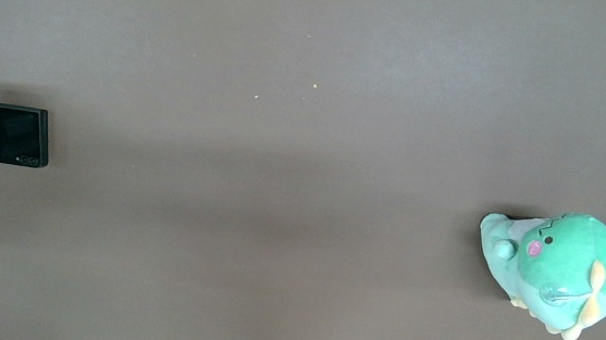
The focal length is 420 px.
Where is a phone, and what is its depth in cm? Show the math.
Position in the image: (20, 135)
Opposite edges: (19, 105), (19, 165)
Size in the image = 165 - 105 = 60 px
Real size ≈ 8.4 cm
Depth = focal length × real size / size in the image = 420 × 8.4 / 60 = 58.8 cm
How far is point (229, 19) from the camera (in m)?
0.546
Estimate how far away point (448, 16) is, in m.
0.527
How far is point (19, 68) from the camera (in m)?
0.579
